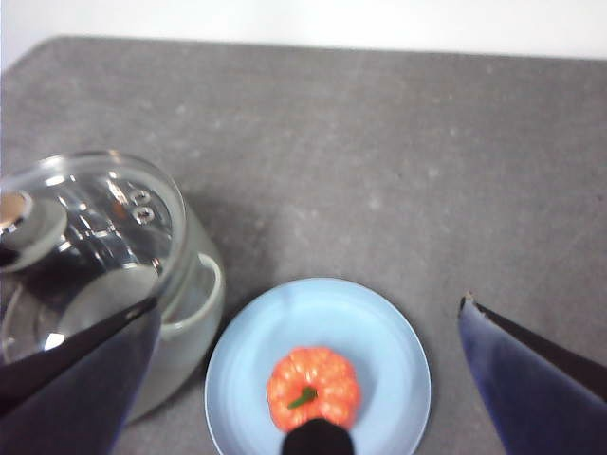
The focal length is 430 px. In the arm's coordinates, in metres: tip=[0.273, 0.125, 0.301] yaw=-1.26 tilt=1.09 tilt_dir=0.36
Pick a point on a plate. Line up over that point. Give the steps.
Plate: at (379, 351)
Spot straight below the gripper: below the image
Gap right in the image ≈ 0.044 m
Gap up in the image ≈ 0.111 m
Image right, in the arm's axes = (cos(yaw), sin(yaw)) = (cos(-1.26), sin(-1.26)) = (0.306, -0.952)
Image up, in the arm's axes = (-sin(yaw), cos(yaw)) = (0.952, 0.306)
Move = gap right × image right + gap up × image up = 0.044 × (0.306, -0.952) + 0.111 × (0.952, 0.306) = (0.119, -0.008) m
New position = tip + move = (0.273, 0.125) + (0.119, -0.008) = (0.392, 0.117) m
Length of the move = √(0.119² + (-0.008)²) = 0.119 m
Already lined up (within 0.02 m)? 0.119 ≥ 0.02, so no
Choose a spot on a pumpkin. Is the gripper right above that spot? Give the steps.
Pumpkin: at (313, 384)
Spot straight below the gripper: below the image
Gap right in the image ≈ -0.016 m
Gap up in the image ≈ 0.063 m
Image right, in the arm's axes = (cos(yaw), sin(yaw)) = (cos(-1.26), sin(-1.26)) = (0.306, -0.952)
Image up, in the arm's axes = (-sin(yaw), cos(yaw)) = (0.952, 0.306)
Move = gap right × image right + gap up × image up = -0.016 × (0.306, -0.952) + 0.063 × (0.952, 0.306) = (0.055, 0.035) m
New position = tip + move = (0.273, 0.125) + (0.055, 0.035) = (0.328, 0.160) m
Length of the move = √(0.055² + 0.035²) = 0.065 m
Lined up (within 0.02 m)? 0.065 ≥ 0.02, so no
